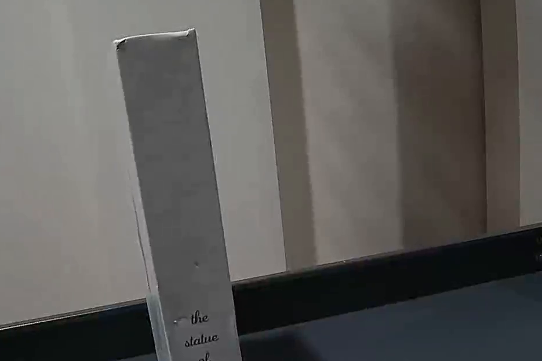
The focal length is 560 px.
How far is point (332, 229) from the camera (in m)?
1.851
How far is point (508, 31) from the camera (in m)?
1.636
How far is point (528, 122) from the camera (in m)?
1.672
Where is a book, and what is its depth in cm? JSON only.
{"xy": [178, 212], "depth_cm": 28.9}
